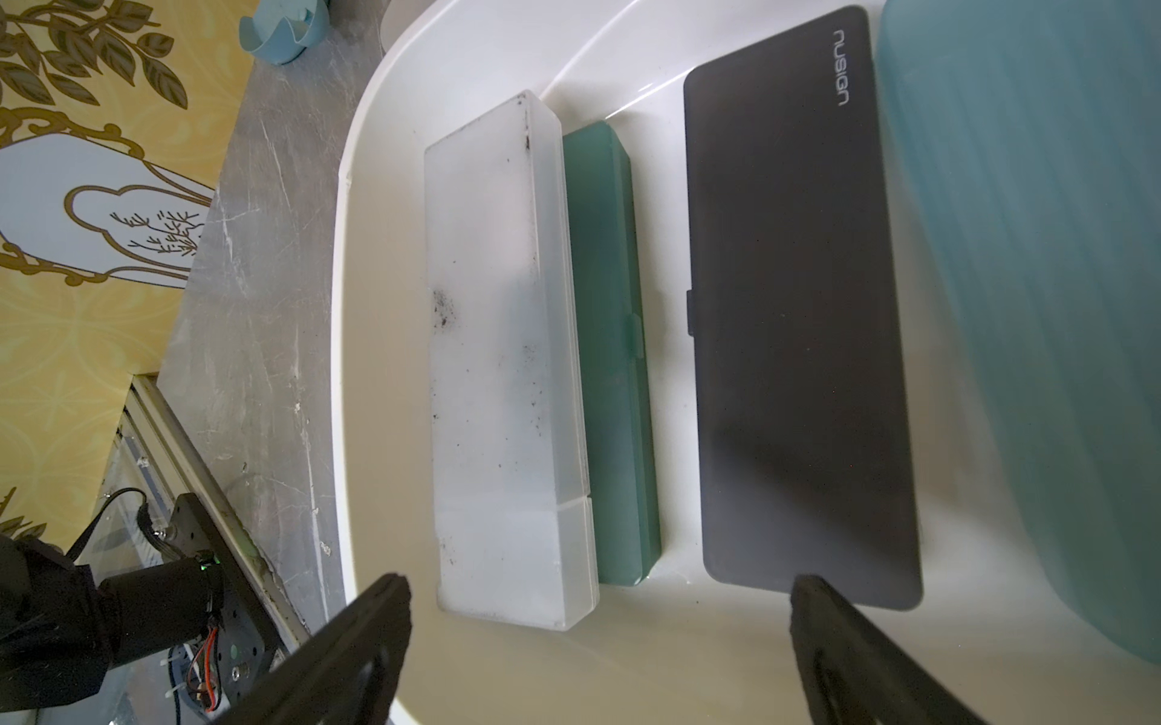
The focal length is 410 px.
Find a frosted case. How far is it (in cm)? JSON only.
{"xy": [502, 376], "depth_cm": 17.8}
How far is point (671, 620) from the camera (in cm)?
18.0
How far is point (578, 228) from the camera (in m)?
0.200
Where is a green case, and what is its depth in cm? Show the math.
Pixel: (613, 376)
Opposite edges: (594, 123), (631, 586)
Span in the image = sqrt((631 - 594)**2 + (586 - 123)**2) = 464 px
Real span ~ 19.9 cm
Depth = focal length * real span / span in the image = 410 * 19.9 / 464 = 17.6 cm
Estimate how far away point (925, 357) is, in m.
0.150
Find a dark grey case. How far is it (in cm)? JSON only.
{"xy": [798, 313], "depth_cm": 14.9}
